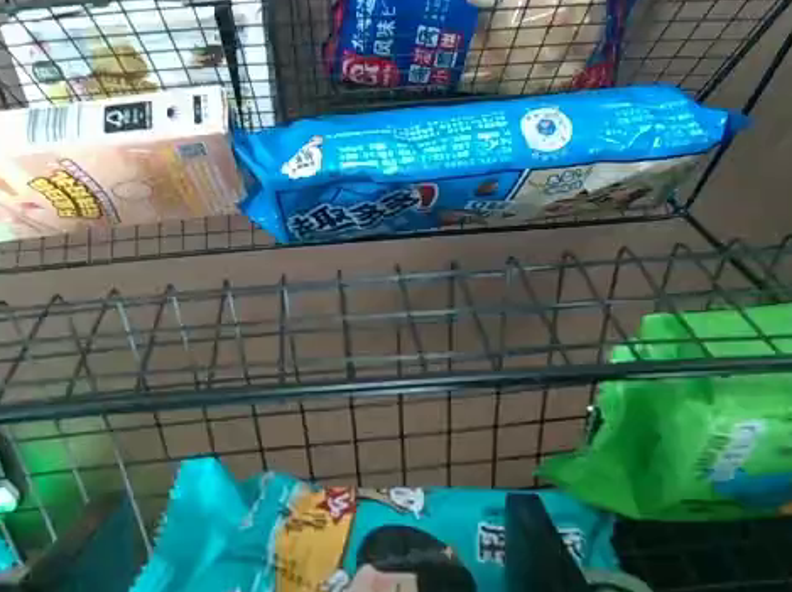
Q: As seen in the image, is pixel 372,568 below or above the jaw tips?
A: In the image, pixel 372,568 is below the jaw tips.
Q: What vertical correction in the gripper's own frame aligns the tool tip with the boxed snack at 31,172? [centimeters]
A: Go 8.3 centimeters up.
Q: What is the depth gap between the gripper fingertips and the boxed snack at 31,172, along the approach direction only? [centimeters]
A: Approx. 14.3 centimeters.
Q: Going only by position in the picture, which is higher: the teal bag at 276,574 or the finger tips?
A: In the picture, the finger tips appear higher than the teal bag at 276,574.
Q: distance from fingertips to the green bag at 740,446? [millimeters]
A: About 90 millimeters straight-line.
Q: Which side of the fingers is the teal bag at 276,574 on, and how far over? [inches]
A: Around 0.4 inches to the left.
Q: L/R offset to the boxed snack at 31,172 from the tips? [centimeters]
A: My estimate is 13.7 centimeters to the left.
